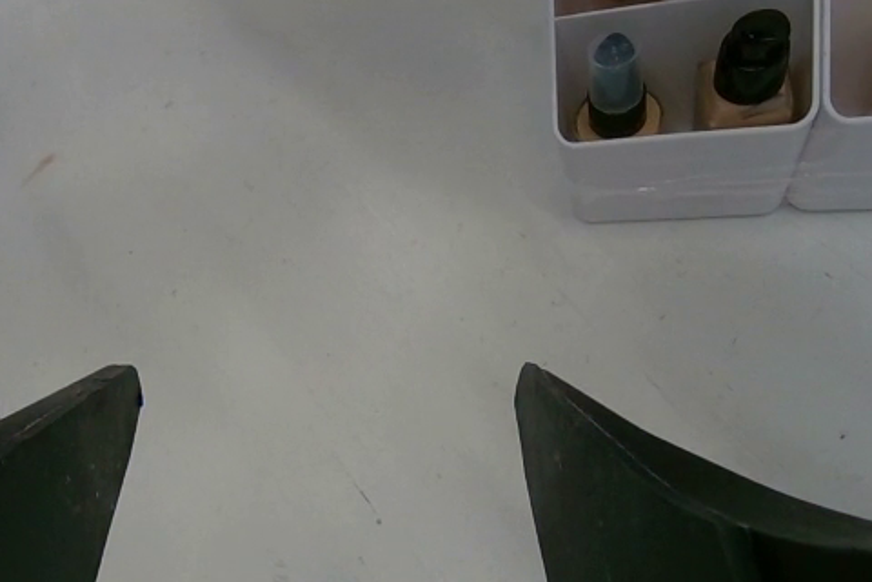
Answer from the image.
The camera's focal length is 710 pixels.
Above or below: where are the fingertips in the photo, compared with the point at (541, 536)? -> Above.
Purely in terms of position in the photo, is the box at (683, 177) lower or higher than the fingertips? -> Higher.
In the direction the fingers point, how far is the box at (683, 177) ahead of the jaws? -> Roughly 148 mm.
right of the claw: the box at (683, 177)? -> Yes.
